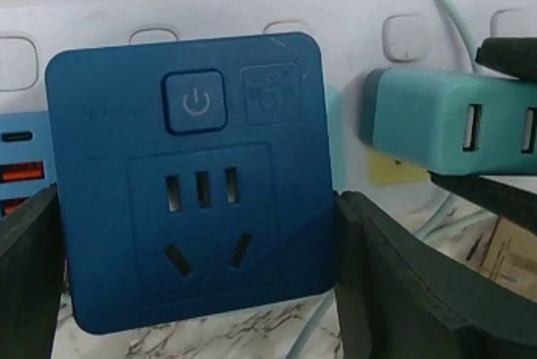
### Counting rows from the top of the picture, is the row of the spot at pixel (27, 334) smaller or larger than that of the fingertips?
Larger

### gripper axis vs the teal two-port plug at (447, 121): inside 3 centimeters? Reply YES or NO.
NO

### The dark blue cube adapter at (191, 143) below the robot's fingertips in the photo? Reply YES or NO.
NO

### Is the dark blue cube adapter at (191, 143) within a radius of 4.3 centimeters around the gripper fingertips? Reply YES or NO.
YES

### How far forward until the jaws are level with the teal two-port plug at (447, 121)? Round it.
Around 0.02 meters

